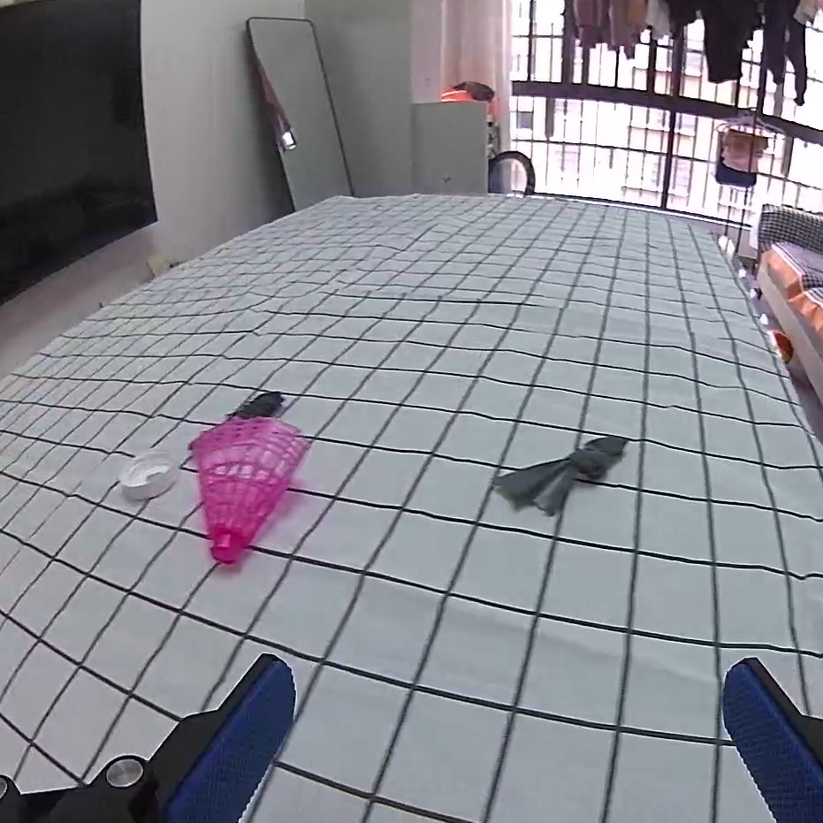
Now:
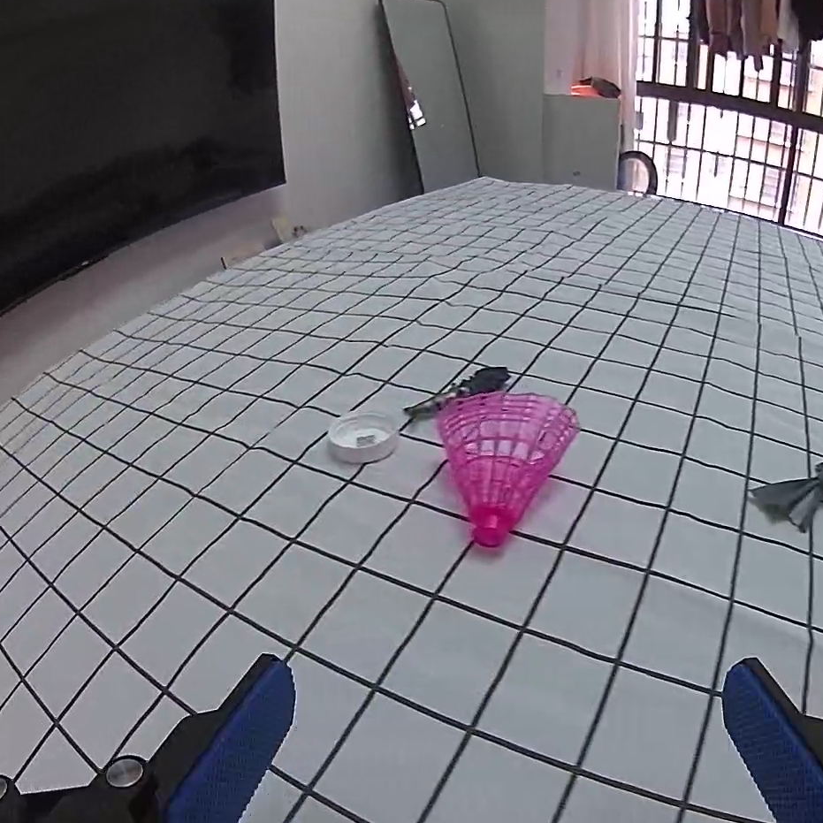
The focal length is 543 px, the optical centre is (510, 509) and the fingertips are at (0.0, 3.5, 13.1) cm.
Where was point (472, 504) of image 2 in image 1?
[211, 526]
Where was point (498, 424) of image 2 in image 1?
[229, 450]
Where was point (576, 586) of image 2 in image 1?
[298, 593]
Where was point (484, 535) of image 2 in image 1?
[220, 553]
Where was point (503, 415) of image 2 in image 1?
[235, 441]
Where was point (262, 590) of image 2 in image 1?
[62, 619]
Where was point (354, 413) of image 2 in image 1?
[149, 453]
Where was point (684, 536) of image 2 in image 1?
[413, 534]
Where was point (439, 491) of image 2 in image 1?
[202, 516]
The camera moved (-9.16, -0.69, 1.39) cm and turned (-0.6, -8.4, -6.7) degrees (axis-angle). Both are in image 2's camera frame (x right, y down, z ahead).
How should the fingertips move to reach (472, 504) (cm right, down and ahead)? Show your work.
Same point in image 1: (211, 526)
Lens distortion: too large to triangulate
Depth ≈ 23.7 cm
Right of the camera = (x - centre x) · depth / focal length = (472 - 510) · 23.7 / 543 = -1.7 cm
Down from the camera = (y - centre y) · depth / focal length = (504 - 509) · 23.7 / 543 = -0.2 cm
Offset = (right, down, depth) - fingertips = (-1.7, -0.2, 23.7) - (0.0, 3.5, 13.1) = (-1.7, -3.7, 10.6) cm
Is that point where the fingertips would close? no
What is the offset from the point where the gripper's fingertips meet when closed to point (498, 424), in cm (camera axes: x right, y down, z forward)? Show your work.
Same point in image 1: (229, 450)
Lens distortion: too large to triangulate
Depth ≈ 24.6 cm
Right of the camera = (x - centre x) · depth / focal length = (498 - 510) · 24.6 / 543 = -0.5 cm
Down from the camera = (y - centre y) · depth / focal length = (424 - 509) · 24.6 / 543 = -3.9 cm
Offset = (right, down, depth) - fingertips = (-0.5, -3.9, 24.6) - (0.0, 3.5, 13.1) = (-0.5, -7.4, 11.5) cm
Is that point where the fingertips would close? no
